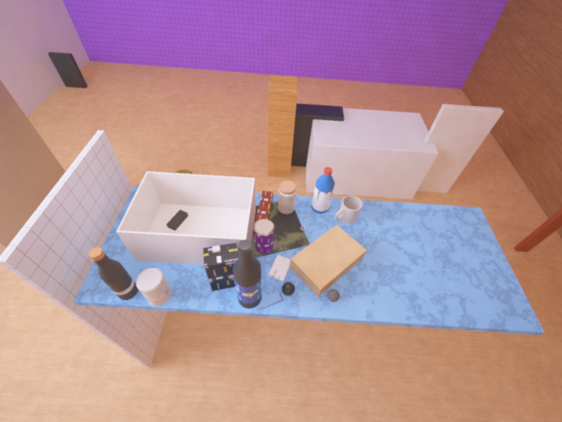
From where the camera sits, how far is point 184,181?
104.2cm

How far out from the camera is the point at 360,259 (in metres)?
1.00

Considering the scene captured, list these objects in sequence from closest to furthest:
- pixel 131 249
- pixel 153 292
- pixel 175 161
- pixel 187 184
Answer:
pixel 153 292 < pixel 131 249 < pixel 187 184 < pixel 175 161

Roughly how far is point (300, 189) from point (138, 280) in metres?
1.75

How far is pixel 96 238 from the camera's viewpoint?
1019mm

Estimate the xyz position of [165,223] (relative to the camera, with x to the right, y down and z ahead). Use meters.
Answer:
(-0.432, 0.048, 1.082)

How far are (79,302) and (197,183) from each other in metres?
0.52

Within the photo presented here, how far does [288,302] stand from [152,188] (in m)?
0.64

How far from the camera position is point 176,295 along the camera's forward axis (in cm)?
91.1

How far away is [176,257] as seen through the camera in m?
0.95

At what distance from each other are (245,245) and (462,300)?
29.49 inches

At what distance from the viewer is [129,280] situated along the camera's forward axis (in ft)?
2.81

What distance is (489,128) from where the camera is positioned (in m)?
1.98

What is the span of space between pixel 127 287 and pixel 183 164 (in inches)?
74.15

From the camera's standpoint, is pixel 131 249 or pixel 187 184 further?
pixel 187 184

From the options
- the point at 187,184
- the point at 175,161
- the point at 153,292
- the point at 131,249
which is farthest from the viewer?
the point at 175,161

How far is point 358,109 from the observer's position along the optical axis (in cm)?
235.8

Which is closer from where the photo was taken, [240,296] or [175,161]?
[240,296]

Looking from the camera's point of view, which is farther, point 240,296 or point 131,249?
point 131,249

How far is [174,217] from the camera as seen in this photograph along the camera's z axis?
107.6cm

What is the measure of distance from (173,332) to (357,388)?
106.0 cm

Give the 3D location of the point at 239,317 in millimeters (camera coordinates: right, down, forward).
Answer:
(-246, 637, 1734)

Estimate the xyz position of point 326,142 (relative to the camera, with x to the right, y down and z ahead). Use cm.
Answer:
(32.5, -48.7, 206.0)
